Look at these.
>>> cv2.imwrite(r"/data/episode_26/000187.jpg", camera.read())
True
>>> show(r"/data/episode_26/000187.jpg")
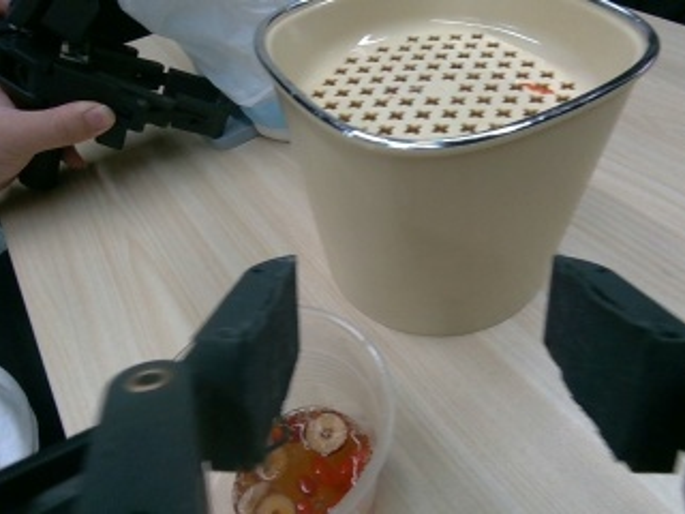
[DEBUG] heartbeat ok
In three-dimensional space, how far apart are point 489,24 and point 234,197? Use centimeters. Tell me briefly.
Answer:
About 19.8 cm.
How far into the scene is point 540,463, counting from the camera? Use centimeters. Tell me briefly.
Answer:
Around 19.4 cm.
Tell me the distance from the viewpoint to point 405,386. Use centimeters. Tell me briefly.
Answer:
22.6 cm.
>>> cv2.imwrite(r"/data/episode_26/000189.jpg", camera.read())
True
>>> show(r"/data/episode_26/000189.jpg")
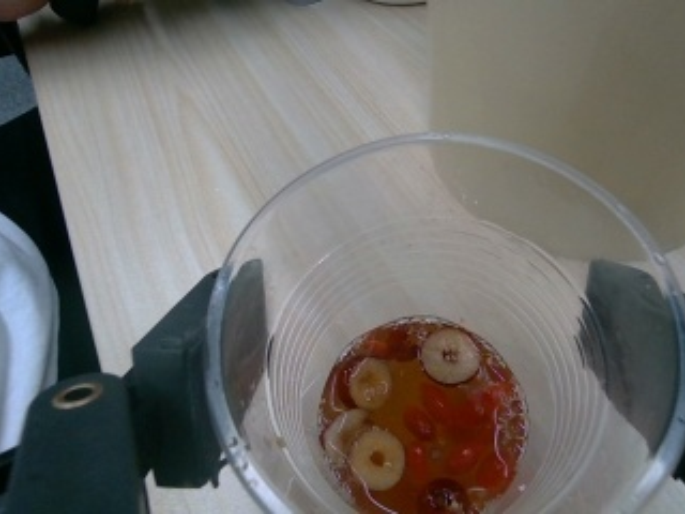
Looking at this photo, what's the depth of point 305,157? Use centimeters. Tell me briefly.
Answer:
Looks like 21.9 cm.
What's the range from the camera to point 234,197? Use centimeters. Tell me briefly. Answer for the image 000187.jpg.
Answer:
33.5 cm.
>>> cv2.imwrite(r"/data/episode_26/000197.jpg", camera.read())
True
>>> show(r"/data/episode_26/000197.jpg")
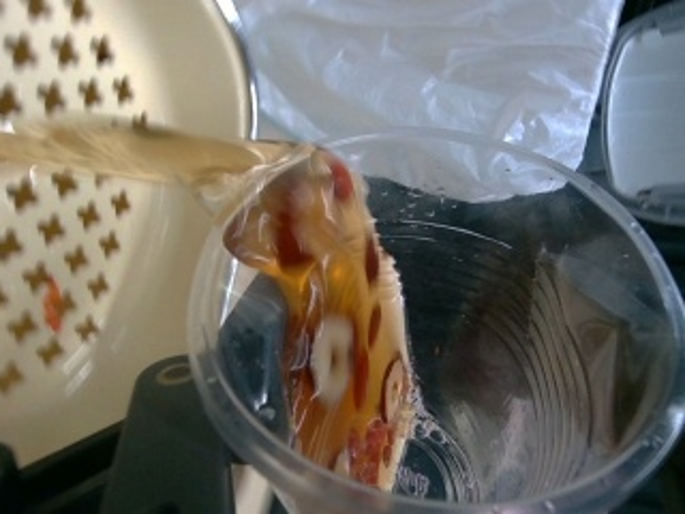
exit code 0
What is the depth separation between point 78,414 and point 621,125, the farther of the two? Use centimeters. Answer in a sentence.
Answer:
It's 18.7 cm farther away.
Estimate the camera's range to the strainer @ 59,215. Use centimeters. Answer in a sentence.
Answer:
That's 12.6 cm.
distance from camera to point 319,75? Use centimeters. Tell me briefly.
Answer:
21.6 cm from the camera.
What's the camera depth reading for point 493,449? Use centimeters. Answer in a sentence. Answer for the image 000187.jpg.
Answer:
Its depth is about 20.1 cm.
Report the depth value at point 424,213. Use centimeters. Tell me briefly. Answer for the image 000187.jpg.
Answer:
17.1 cm.
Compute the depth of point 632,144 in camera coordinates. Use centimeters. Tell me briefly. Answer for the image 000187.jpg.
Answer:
About 32.3 cm.
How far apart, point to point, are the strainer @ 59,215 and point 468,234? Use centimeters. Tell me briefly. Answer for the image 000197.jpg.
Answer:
Looks like 11.8 cm.
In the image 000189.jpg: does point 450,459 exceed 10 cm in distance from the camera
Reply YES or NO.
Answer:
NO
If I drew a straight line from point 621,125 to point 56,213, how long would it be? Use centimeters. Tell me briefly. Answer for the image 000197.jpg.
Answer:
approx 34.1 cm
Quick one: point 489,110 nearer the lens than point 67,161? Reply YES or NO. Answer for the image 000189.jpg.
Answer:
YES
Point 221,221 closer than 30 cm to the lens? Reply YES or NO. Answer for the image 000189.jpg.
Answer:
YES
